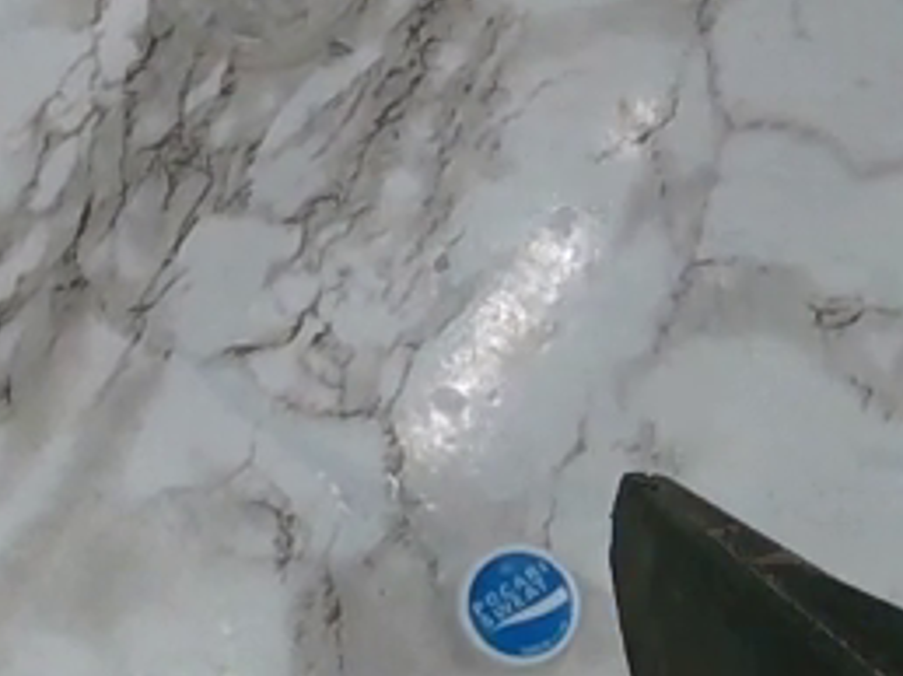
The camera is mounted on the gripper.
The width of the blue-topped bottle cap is 3 cm.
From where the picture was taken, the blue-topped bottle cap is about 32 cm away.
